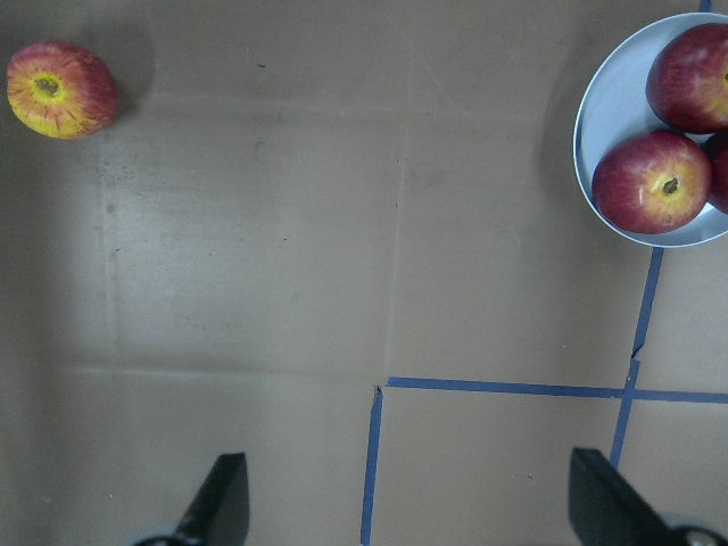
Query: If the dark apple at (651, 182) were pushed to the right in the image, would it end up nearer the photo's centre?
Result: no
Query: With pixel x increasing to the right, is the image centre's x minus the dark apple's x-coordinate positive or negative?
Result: negative
